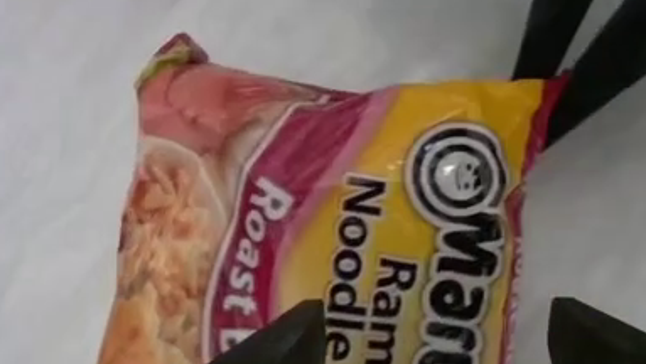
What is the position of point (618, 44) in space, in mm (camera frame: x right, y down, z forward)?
(69, -32, 123)

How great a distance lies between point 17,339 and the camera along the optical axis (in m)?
0.18

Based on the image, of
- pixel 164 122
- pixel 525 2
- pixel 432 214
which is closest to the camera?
pixel 432 214

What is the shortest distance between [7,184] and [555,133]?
16.9 cm

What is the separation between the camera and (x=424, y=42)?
17.6 centimetres

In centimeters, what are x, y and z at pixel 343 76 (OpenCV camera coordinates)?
(0.7, -3.3, 17.8)

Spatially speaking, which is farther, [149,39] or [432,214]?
[149,39]

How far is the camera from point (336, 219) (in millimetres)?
124

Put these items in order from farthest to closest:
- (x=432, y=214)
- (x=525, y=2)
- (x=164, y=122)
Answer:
(x=525, y=2) → (x=164, y=122) → (x=432, y=214)

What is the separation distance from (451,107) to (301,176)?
38 mm

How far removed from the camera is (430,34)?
176mm

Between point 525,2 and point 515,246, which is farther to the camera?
point 525,2

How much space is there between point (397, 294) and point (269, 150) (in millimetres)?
45

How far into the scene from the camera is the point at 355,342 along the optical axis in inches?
4.72

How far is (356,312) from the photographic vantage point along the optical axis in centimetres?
12.1

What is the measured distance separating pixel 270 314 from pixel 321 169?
1.39 inches

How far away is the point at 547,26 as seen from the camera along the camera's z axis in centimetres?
12.9

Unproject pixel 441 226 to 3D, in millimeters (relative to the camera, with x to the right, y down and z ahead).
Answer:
(27, 10, 121)

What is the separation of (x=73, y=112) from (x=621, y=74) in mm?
164

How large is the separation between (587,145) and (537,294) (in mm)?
49

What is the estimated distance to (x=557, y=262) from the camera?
15.7 centimetres

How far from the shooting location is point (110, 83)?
18.9 centimetres

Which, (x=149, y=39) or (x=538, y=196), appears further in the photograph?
(x=149, y=39)
